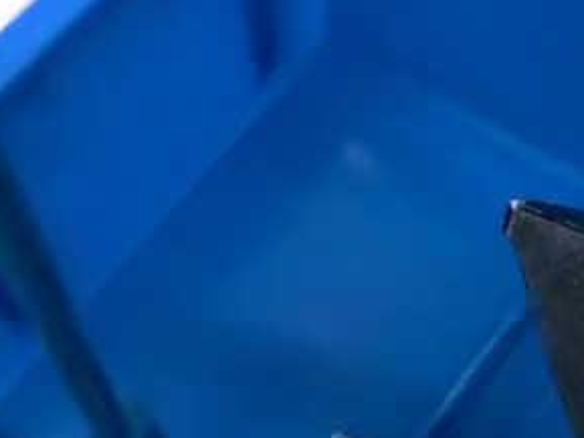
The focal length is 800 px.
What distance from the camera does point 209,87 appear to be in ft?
0.68

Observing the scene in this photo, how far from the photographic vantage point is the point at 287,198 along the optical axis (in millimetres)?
222

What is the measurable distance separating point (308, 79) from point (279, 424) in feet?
0.32

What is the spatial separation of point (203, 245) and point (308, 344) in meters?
0.04

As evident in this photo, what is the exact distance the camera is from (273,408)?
0.20 metres

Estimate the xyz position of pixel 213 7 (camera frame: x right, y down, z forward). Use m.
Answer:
(-0.019, -0.051, 0.188)

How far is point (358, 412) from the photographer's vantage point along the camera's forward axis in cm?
19.6

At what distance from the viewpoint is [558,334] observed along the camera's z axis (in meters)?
0.10

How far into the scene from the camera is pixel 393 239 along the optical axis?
8.53 inches

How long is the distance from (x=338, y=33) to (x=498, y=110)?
4.9 cm

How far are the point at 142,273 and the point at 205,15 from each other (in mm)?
71

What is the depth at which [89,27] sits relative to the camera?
0.16 m

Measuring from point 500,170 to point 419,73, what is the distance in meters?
0.03

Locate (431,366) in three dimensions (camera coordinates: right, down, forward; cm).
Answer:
(3.3, 3.5, 20.2)

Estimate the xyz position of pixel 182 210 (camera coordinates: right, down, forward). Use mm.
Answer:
(-30, -2, 222)

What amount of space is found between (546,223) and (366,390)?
107 mm

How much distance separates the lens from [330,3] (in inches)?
8.87

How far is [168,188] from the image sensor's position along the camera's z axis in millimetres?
217
